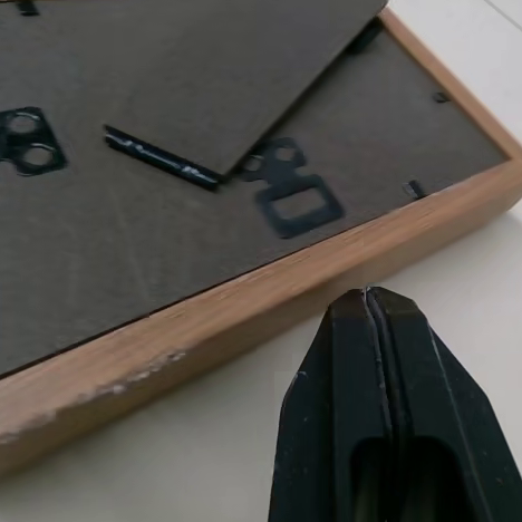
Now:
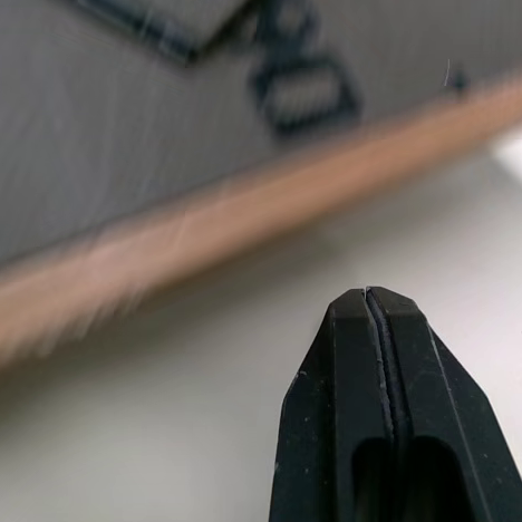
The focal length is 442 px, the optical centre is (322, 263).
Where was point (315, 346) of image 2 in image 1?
on the gripper
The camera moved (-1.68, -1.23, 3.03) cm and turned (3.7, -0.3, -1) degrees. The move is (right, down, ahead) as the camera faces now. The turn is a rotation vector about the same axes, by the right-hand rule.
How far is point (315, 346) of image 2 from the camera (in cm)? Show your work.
In image 1: it moves with the camera, so can't triangulate
Depth: about 7.5 cm
